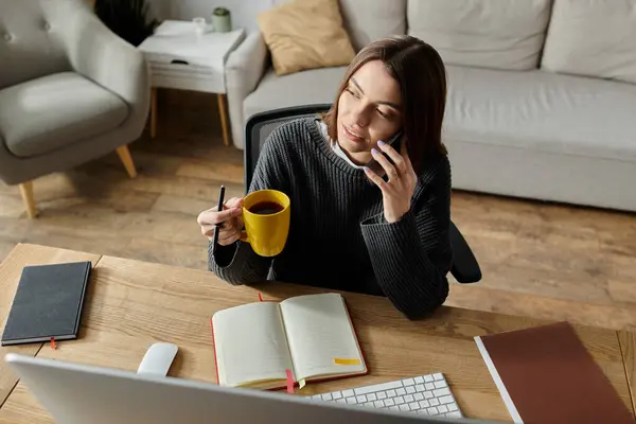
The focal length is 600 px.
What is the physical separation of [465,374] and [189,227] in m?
1.64

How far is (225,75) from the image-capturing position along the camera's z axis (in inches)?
106

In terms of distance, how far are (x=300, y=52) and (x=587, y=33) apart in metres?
1.25

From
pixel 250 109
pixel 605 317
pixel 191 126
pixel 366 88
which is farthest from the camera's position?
pixel 191 126

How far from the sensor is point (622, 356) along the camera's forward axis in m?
1.11

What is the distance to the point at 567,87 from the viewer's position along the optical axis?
8.59ft

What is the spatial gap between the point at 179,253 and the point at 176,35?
3.88 feet

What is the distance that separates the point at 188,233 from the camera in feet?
8.06

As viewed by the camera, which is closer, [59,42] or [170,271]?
[170,271]

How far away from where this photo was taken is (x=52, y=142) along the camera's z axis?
2.33 m

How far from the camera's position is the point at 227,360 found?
3.47 feet

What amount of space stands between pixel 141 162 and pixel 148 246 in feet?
2.06

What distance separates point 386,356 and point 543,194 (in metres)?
1.74

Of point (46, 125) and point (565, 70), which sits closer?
point (46, 125)

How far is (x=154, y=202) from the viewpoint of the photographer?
2621 mm

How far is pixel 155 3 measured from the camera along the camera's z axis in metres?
3.27

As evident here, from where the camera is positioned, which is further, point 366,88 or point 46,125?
point 46,125

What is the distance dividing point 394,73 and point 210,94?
243 centimetres

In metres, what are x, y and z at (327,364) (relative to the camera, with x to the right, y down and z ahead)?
(0.02, 0.27, 1.05)

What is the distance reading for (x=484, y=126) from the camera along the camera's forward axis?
95.4 inches

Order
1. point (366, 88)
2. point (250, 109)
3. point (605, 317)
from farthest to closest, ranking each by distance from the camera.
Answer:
point (250, 109), point (605, 317), point (366, 88)

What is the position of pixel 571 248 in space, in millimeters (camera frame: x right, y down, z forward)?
(1028, 148, 2447)

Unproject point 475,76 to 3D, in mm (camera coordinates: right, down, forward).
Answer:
(700, -601, 2689)
